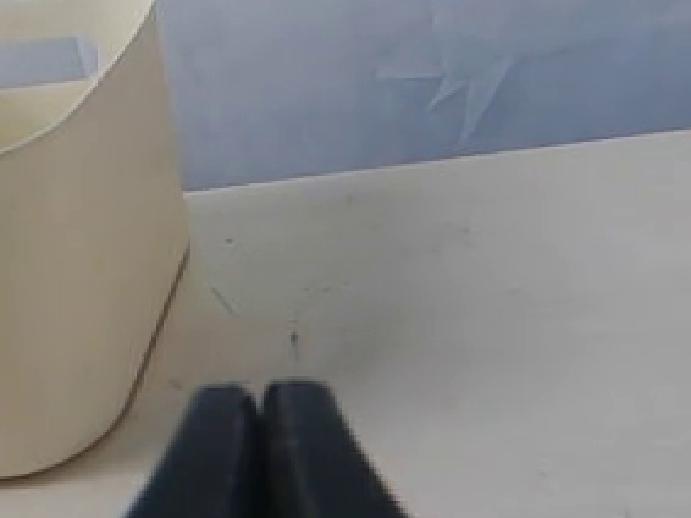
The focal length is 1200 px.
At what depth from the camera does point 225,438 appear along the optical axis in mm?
103

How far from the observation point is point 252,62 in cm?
83.4

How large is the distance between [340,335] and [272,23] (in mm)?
324

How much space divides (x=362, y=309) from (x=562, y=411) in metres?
0.12

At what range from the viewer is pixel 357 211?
67.5 centimetres

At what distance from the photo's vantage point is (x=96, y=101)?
48.6 cm

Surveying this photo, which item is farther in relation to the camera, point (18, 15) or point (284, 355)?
point (18, 15)

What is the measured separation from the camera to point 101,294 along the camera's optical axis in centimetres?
49.9

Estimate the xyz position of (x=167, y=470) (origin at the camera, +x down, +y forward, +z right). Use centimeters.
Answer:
(1.7, 9.8, -1.4)

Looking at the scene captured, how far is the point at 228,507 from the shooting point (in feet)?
0.31

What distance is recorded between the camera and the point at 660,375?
50.7cm

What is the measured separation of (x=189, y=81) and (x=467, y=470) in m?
0.46

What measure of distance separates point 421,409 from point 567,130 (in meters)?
0.38

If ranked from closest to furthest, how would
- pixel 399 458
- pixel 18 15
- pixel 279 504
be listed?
1. pixel 279 504
2. pixel 399 458
3. pixel 18 15

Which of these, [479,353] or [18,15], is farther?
[18,15]

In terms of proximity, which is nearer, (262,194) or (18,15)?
(18,15)

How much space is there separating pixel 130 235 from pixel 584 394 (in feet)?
0.68

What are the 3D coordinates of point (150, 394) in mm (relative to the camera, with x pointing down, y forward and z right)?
(61, 545, -88)

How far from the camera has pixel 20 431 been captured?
48.5 centimetres

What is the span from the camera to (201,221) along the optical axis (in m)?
0.69

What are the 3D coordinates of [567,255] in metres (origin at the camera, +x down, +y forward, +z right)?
(-0.002, 0.599, 0.108)

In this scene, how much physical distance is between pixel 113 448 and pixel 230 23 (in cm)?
39.2

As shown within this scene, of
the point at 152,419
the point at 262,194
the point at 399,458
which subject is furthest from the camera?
the point at 262,194
